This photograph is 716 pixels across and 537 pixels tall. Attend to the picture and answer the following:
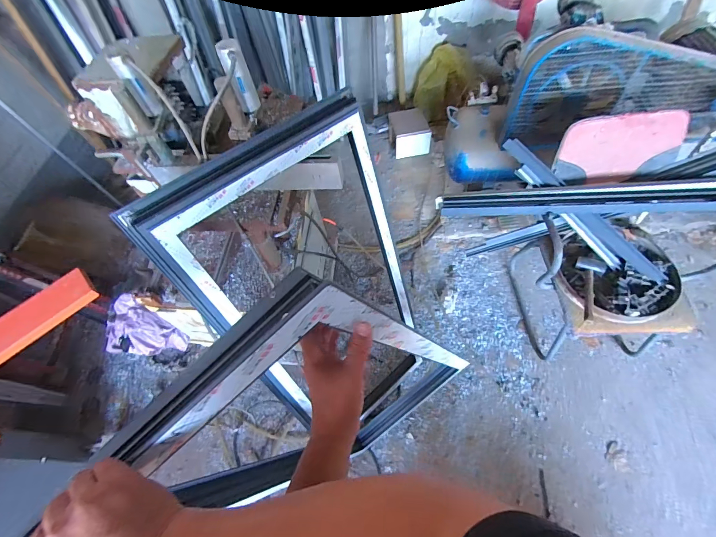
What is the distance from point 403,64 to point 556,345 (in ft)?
7.089

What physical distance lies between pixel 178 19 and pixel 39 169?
121.6 cm

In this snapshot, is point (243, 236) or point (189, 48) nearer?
point (243, 236)

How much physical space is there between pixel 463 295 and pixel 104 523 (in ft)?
5.533

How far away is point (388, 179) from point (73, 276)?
1.759m

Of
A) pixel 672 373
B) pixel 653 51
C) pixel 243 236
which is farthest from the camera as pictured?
pixel 672 373

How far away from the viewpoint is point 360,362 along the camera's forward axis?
395 millimetres

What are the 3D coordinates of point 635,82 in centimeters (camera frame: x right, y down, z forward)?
(118.8, -79.7, 145.0)

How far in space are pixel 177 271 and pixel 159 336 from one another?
94.8 cm

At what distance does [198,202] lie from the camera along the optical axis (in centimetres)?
66.7

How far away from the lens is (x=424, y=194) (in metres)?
2.180

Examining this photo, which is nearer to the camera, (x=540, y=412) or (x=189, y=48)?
(x=540, y=412)

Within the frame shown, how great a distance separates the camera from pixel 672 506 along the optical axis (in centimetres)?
125.8

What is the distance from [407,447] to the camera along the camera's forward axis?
141.3cm

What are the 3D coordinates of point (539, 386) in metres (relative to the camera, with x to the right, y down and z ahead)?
(0.813, 0.532, 1.522)

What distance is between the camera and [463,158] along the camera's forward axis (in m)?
1.728

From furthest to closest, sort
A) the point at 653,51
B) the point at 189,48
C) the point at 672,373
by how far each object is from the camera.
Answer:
the point at 189,48
the point at 672,373
the point at 653,51

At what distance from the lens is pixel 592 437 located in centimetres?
139.7

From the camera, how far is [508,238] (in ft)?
6.163

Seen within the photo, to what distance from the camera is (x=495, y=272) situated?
6.043ft

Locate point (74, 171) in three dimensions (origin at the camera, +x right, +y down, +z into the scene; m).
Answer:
(-1.756, -0.602, 2.095)

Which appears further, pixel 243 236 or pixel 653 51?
pixel 653 51

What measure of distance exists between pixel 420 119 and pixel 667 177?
4.748ft
